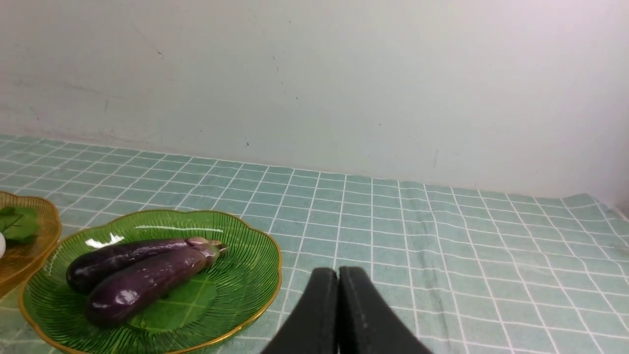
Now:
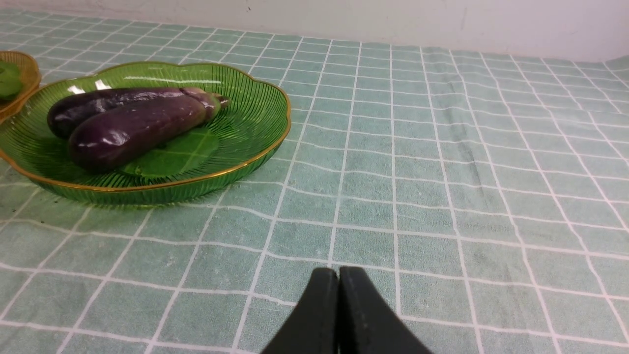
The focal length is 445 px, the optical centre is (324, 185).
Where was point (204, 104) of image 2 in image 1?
[205, 254]
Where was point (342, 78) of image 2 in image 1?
[328, 215]
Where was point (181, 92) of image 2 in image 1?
[185, 243]
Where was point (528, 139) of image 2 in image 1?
[491, 286]
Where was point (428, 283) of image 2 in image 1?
out of view
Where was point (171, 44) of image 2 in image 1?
[175, 178]
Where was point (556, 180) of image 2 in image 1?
[515, 332]
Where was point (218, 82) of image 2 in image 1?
[218, 230]
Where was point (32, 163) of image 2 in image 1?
[48, 318]
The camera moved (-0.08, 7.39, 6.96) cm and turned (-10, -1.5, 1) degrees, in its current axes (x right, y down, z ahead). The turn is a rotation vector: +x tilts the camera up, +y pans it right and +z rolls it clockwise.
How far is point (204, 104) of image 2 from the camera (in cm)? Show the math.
In image 1: (205, 254)
Lens distortion: small
With the camera's turn undone = (205, 254) rotated by (10, 1.5, -1) degrees = (219, 178)
Disparity in y = 178 − 104 = 74 px
Pixels from centre = 178 − 185 = -7 px
Depth = (focal length × move down − pixels from centre × move ahead) / disparity = (445 × 7.39 − (-7) × 6.96) / 74 = (3288.55 − (-48.72)) / 74 = 3337.27 / 74 = 45.1 cm
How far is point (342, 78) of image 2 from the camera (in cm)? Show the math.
In image 1: (328, 215)
Lens distortion: small
With the camera's turn undone = (328, 215) rotated by (10, 1.5, -1) degrees = (340, 137)
Disparity in y = 137 − 78 = 59 px
Pixels from centre = 137 − 185 = -48 px
Depth = (focal length × move down − pixels from centre × move ahead) / disparity = (445 × 7.39 − (-48) × 6.96) / 59 = (3288.55 − (-334.08)) / 59 = 3622.63 / 59 = 61.4 cm
